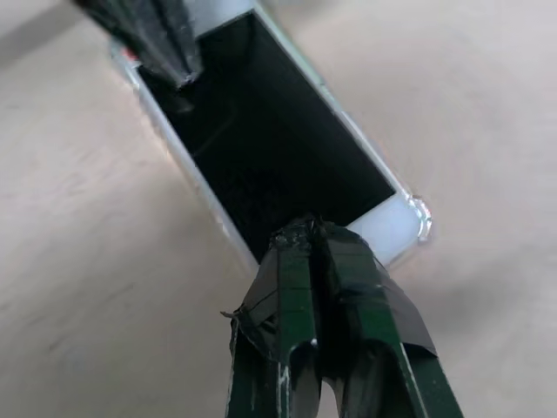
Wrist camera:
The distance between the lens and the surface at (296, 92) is 0.12 metres.
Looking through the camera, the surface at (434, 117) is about 0.11 metres away.
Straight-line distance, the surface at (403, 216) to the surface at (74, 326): 0.10 metres.
